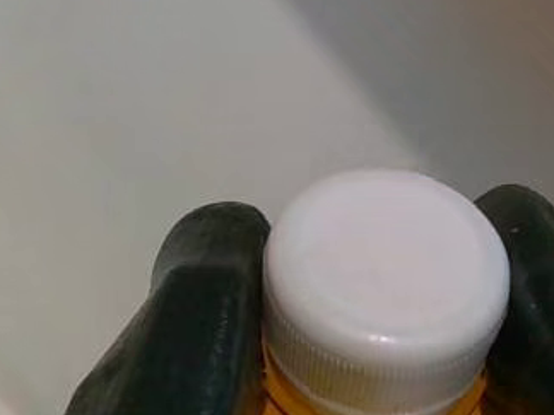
please estimate depth for point (312, 251)
A rough figure will do. Spell it out.
Seven centimetres.
From the camera's point of view, is point (332, 391) more than 5 centimetres away?
Yes.
please estimate depth for point (474, 217)
A rough figure will do. Spell it out.
Eight centimetres.
Taking depth into account, what's the distance between point (474, 414) and point (474, 217)? A rough figure will do. Spell it out.
Two centimetres.
What's the distance to point (474, 414) from the camera position? A rough figure will do. Spell it out.
Eight centimetres.
Say whether point (305, 409) is located less than 5 centimetres from the camera that shot this.
No.
Estimate how far from the lens point (327, 340) is. A rough figure will do. Spell it out.
Seven centimetres.
